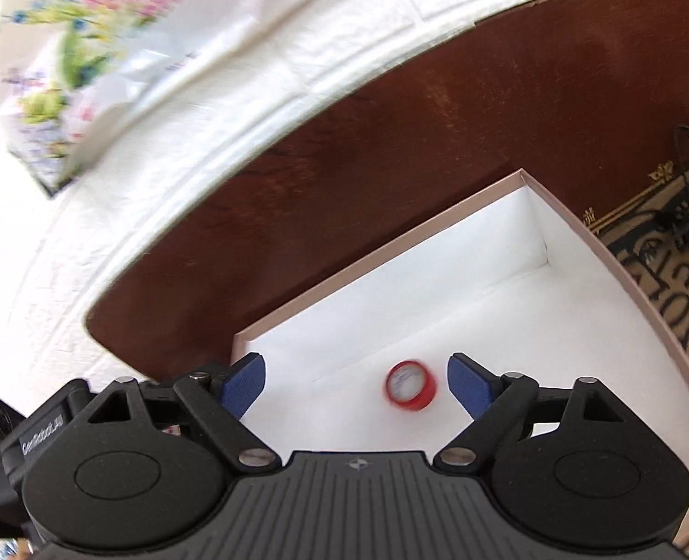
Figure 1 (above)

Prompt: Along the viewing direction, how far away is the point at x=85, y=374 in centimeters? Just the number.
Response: 40.7

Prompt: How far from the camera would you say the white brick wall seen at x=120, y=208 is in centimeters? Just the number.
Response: 26.5

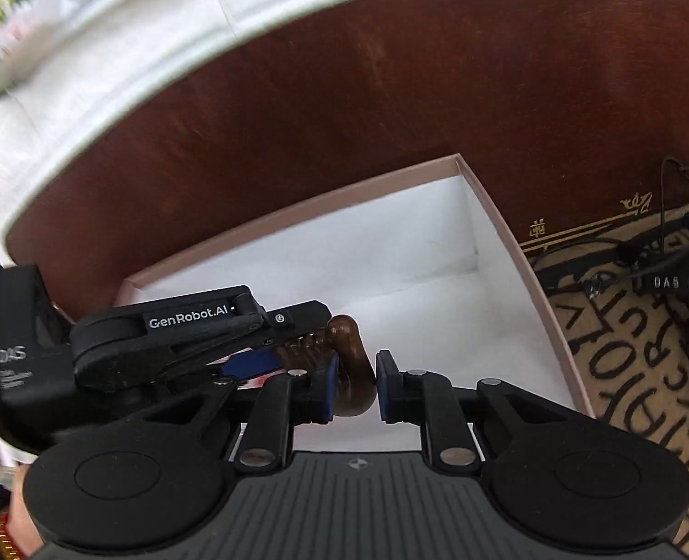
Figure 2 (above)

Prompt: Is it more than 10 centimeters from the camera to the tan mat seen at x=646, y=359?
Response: yes

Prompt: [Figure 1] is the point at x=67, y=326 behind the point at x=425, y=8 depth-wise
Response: yes

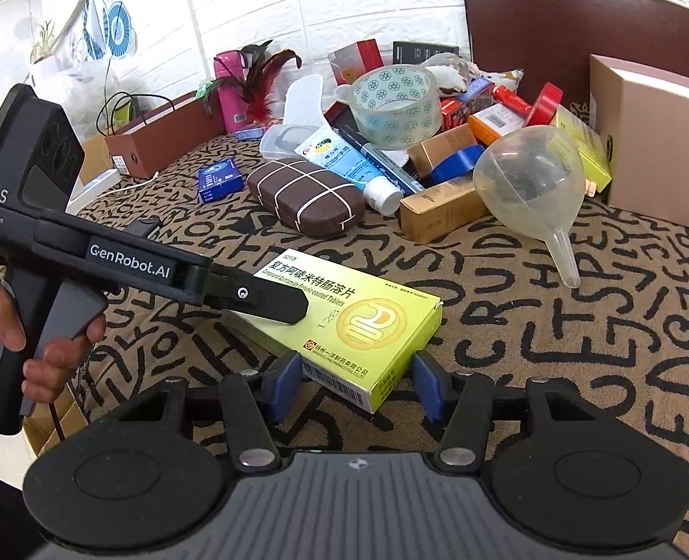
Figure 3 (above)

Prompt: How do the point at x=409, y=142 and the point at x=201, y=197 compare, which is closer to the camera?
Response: point at x=409, y=142

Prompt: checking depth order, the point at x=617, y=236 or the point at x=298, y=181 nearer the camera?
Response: point at x=617, y=236

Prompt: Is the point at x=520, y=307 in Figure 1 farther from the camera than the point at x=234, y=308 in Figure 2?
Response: yes

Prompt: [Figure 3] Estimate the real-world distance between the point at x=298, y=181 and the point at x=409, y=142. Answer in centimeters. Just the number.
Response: 11.1

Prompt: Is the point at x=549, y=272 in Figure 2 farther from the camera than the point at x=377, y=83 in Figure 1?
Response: yes

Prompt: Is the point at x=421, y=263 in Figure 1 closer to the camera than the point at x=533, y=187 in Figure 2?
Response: no

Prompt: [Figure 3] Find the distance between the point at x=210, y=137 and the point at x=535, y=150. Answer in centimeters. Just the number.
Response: 71.0

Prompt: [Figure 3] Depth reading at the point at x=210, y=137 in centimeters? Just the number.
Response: 68.3

